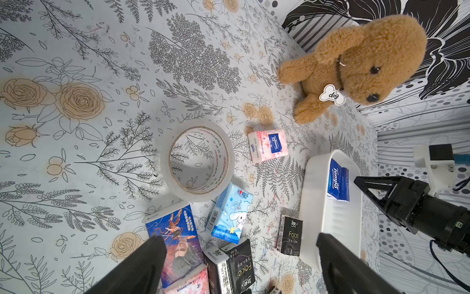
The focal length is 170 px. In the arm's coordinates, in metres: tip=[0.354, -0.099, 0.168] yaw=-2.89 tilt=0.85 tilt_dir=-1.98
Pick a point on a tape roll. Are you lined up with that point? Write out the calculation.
Tape roll: at (199, 139)
Where the gripper would land if it went straight down: (174, 208)
Gap right in the image ≈ 0.038 m
Gap up in the image ≈ 0.089 m
Image right, in the arm's axes = (cos(yaw), sin(yaw)) = (cos(-2.89), sin(-2.89)) = (-0.969, -0.249)
Image up, in the arm's axes = (-sin(yaw), cos(yaw)) = (0.249, -0.969)
Move = gap right × image right + gap up × image up = 0.038 × (-0.969, -0.249) + 0.089 × (0.249, -0.969) = (-0.015, -0.096) m
Goal = tip + move = (0.354, -0.099) + (-0.015, -0.096) = (0.339, -0.195) m
Distance to move = √((-0.015)² + (-0.096)²) = 0.097 m
Lined up (within 0.02 m)? 0.097 ≥ 0.02, so no
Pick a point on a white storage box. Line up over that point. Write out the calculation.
White storage box: at (330, 216)
Where the gripper would land if it went straight down: (174, 208)
Gap right in the image ≈ 0.401 m
Gap up in the image ≈ -0.061 m
Image right, in the arm's axes = (cos(yaw), sin(yaw)) = (cos(-2.89), sin(-2.89)) = (-0.969, -0.249)
Image up, in the arm's axes = (-sin(yaw), cos(yaw)) = (0.249, -0.969)
Move = gap right × image right + gap up × image up = 0.401 × (-0.969, -0.249) + (-0.061) × (0.249, -0.969) = (-0.404, -0.041) m
Goal = tip + move = (0.354, -0.099) + (-0.404, -0.041) = (-0.050, -0.140) m
Distance to move = √((-0.404)² + (-0.041)²) = 0.406 m
Lined up to begin with (within 0.02 m)? 0.406 ≥ 0.02, so no
